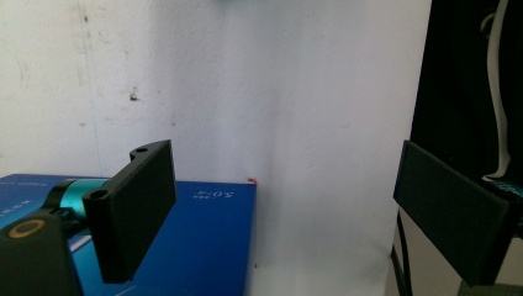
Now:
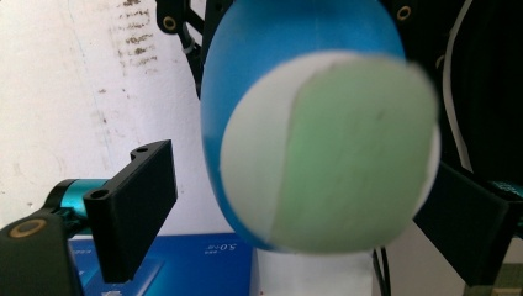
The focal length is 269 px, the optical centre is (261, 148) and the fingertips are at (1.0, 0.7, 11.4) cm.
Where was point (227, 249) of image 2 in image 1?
[222, 196]
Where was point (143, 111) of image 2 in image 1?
[137, 12]
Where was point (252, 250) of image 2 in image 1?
[253, 199]
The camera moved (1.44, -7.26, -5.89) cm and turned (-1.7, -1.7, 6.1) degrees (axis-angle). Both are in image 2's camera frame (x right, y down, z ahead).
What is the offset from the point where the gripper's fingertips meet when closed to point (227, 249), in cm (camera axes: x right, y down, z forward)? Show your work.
Same point in image 1: (222, 196)
Lens distortion: small
With the camera's turn undone = (222, 196) rotated by (1.7, 1.7, -6.1) degrees = (235, 191)
Shift in y = 191 − 249 = -58 px
Pixels from centre = 191 − 148 = 43 px
Depth = (focal length × move down − pixels from centre × move ahead) ÷ shift = (269 × (-7.26) − 43 × (-5.89)) ÷ (-58) = (-1952.94 − (-253.27)) ÷ (-58) = -1699.67 ÷ (-58) = 29.3 cm
Right of the camera = (x − centre x) × depth ÷ focal length = (227 − 261) × 29.3 ÷ 269 = -3.7 cm
Down from the camera = (y − centre y) × depth ÷ focal length = (249 − 148) × 29.3 ÷ 269 = 11.0 cm
From the fingertips = (right, down, depth) − fingertips = (-3.7, 11.0, 29.3) − (1.0, 0.7, 11.4) = (-4.7, 10.3, 17.9) cm
Would the fingertips close on that exact spot? no
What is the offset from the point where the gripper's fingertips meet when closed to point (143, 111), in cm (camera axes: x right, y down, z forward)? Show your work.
Same point in image 1: (137, 12)
Lens distortion: small
With the camera's turn undone = (137, 12) rotated by (1.7, 1.7, -6.1) degrees = (131, 17)
Shift in y = 17 − 111 = -94 px
Pixels from centre = 17 − 148 = -131 px
Depth = (focal length × move down − pixels from centre × move ahead) ÷ shift = (269 × (-7.26) − (-131) × (-5.89)) ÷ (-94) = (-1952.94 − 771.59) ÷ (-94) = -2724.53 ÷ (-94) = 29.0 cm
Right of the camera = (x − centre x) × depth ÷ focal length = (143 − 261) × 29.0 ÷ 269 = -12.7 cm
Down from the camera = (y − centre y) × depth ÷ focal length = (111 − 148) × 29.0 ÷ 269 = -4.0 cm
From the fingertips = (right, down, depth) − fingertips = (-12.7, -4.0, 29.0) − (1.0, 0.7, 11.4) = (-13.7, -4.7, 17.6) cm
Would the fingertips close on that exact spot? no
